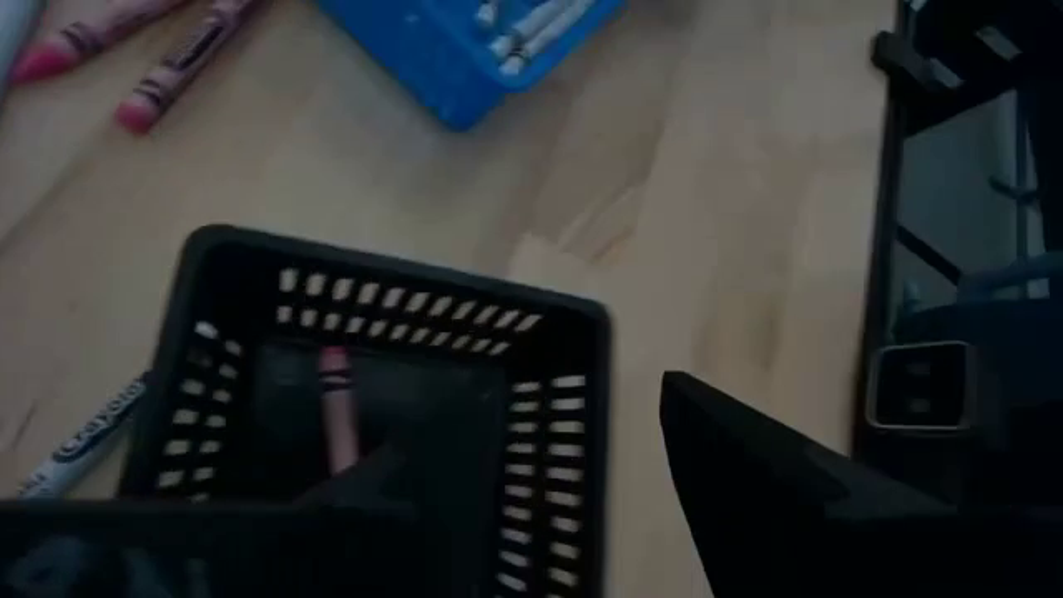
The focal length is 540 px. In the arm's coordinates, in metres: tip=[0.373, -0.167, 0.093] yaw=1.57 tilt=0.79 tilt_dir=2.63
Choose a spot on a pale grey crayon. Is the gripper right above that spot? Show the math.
Pale grey crayon: pixel (75, 447)
Going straight down, the gripper lands at: (449, 432)
Gap right in the image ≈ -0.103 m
Gap up in the image ≈ -0.008 m
Image right, in the arm's axes = (cos(yaw), sin(yaw)) = (cos(1.57), sin(1.57)) = (0.001, 1.000)
Image up, in the arm's axes = (-sin(yaw), cos(yaw)) = (-1.000, 0.001)
Move = gap right × image right + gap up × image up = -0.103 × (0.001, 1.000) + (-0.008) × (-1.000, 0.001) = (0.008, -0.103) m
Target = tip + move = (0.373, -0.167) + (0.008, -0.103) = (0.381, -0.270) m
Distance to move = √(0.008² + (-0.103)²) = 0.103 m
Lined up (within 0.02 m)? 0.103 ≥ 0.02, so no
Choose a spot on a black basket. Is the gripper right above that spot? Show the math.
Black basket: pixel (391, 399)
Going straight down, the gripper lands at: (449, 432)
Gap right in the image ≈ -0.021 m
Gap up in the image ≈ 0.010 m
Image right, in the arm's axes = (cos(yaw), sin(yaw)) = (cos(1.57), sin(1.57)) = (0.001, 1.000)
Image up, in the arm's axes = (-sin(yaw), cos(yaw)) = (-1.000, 0.001)
Move = gap right × image right + gap up × image up = -0.021 × (0.001, 1.000) + 0.010 × (-1.000, 0.001) = (-0.010, -0.021) m
Target = tip + move = (0.373, -0.167) + (-0.010, -0.021) = (0.363, -0.188) m
Distance to move = √((-0.010)² + (-0.021)²) = 0.023 m
Lined up (within 0.02 m)? 0.023 ≥ 0.02, so no
